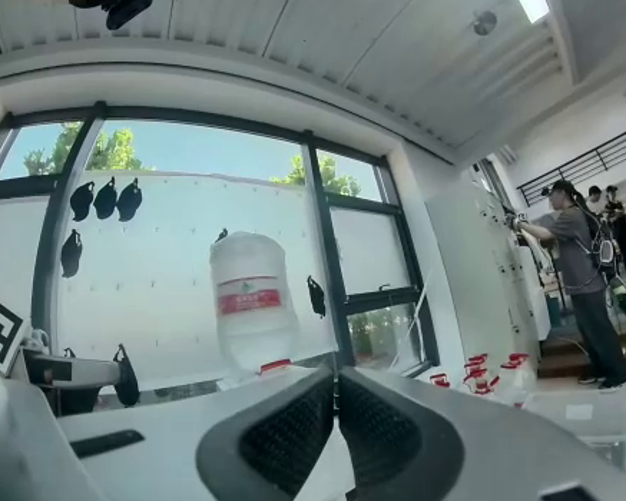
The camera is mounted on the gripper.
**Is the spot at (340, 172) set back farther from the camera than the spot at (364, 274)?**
yes

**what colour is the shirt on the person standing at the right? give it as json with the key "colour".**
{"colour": "grey"}

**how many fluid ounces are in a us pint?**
there are 16 us fluid ounces in a us pint.

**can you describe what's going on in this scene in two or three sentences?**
a gripper is in the foreground of a bright room with big windows, and a large clear plastic jug sits just beyond it. several dark objects hang on a pale panel in front of the window. over on the right, a person stands with their arms reaching toward a pale panel, with other people behind them.

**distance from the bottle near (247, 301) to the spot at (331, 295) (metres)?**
approximately 0.9 m

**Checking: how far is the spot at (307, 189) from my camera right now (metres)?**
approximately 1.7 m

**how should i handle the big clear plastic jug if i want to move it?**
hold it firmly but gently around the body so the thin plastic doesn't get crushed or slip.

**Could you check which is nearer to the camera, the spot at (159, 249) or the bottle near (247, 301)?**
the bottle near (247, 301)

